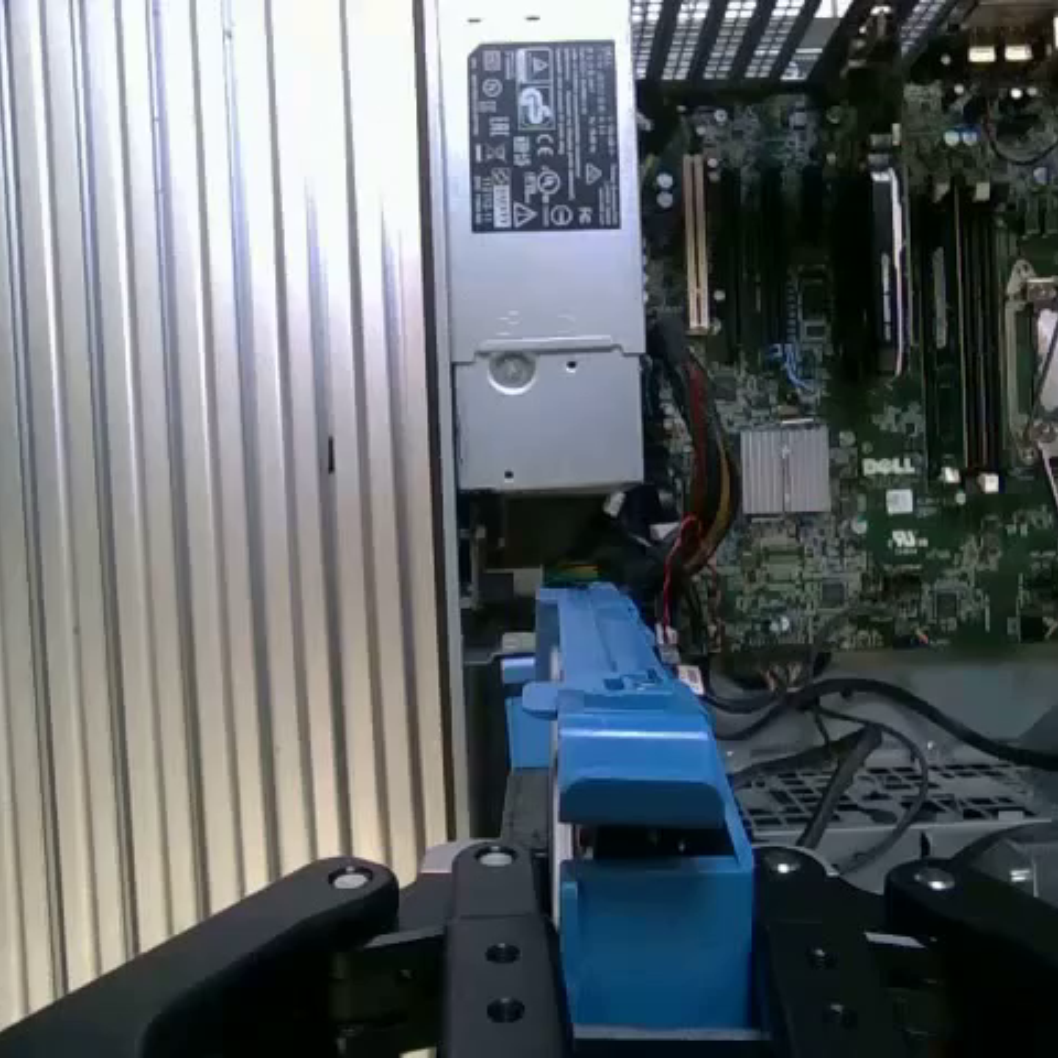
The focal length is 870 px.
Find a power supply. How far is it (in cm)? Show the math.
Position in the image: (541, 241)
Edge pixels: (446, 248), (640, 239)
Apparent size = √((640 - 446)² + (248 - 239)²) = 194 px
Real size ≈ 6.5 cm
Distance = focal length × real size / apparent size = 870 × 6.5 / 194 = 29.1 cm
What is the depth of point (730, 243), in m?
0.43
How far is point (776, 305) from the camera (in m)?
0.43
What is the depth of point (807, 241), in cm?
43.4
